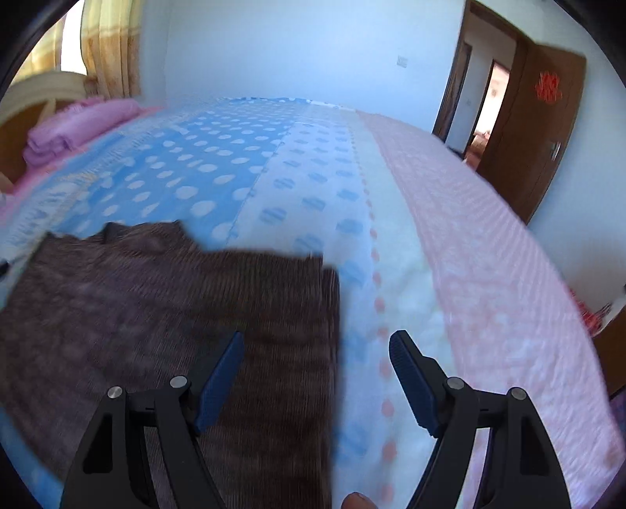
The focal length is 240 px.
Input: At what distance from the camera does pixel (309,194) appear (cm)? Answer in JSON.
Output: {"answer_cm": 31.8}
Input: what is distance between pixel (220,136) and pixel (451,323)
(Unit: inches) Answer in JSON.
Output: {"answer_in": 22.8}
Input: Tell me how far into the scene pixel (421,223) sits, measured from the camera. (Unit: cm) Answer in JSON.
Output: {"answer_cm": 31.9}
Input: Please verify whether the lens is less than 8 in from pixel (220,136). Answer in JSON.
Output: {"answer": false}
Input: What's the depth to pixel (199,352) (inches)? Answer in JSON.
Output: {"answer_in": 5.8}
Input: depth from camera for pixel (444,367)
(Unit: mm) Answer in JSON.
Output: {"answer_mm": 173}
